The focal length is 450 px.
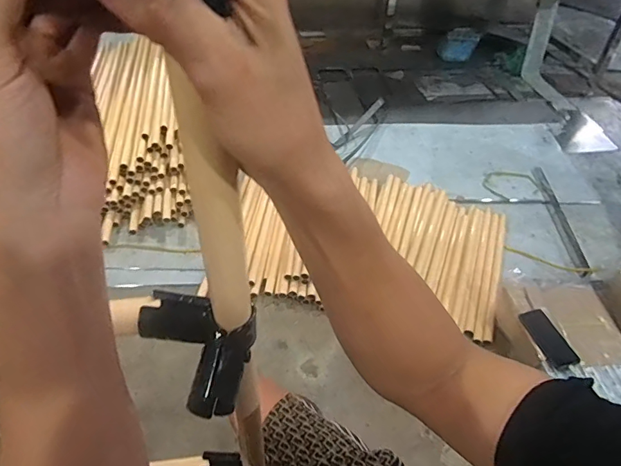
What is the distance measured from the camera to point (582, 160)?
6.638ft

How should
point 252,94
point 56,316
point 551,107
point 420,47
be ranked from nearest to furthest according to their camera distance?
point 252,94 → point 56,316 → point 551,107 → point 420,47

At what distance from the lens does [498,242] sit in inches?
62.93

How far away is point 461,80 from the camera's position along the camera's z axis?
246.2 centimetres

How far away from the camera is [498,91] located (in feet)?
7.967

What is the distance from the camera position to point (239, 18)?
7.26 inches

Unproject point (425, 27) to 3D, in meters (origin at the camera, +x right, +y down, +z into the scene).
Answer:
(0.649, -1.159, 2.532)

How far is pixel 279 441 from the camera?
2.078ft

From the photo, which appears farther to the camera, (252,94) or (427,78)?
(427,78)

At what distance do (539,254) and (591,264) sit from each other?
0.538 ft

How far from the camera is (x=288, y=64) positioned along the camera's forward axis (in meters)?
0.187

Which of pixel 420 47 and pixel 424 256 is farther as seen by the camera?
pixel 420 47

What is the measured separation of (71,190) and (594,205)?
1.987 meters

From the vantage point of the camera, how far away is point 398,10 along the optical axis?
2.506m

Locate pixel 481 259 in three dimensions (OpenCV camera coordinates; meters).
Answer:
(0.580, 0.088, 1.516)

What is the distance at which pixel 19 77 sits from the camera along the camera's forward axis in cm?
17.3

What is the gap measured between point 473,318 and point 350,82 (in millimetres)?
1453

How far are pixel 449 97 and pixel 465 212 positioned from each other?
1001 millimetres

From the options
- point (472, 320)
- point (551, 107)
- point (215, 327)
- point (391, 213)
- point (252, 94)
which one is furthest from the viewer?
point (551, 107)

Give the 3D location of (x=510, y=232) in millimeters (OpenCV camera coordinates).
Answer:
(744, -4, 1667)

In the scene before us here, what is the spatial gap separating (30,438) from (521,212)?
179.0cm

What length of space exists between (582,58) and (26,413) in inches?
115.23

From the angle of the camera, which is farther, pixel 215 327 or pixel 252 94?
pixel 215 327
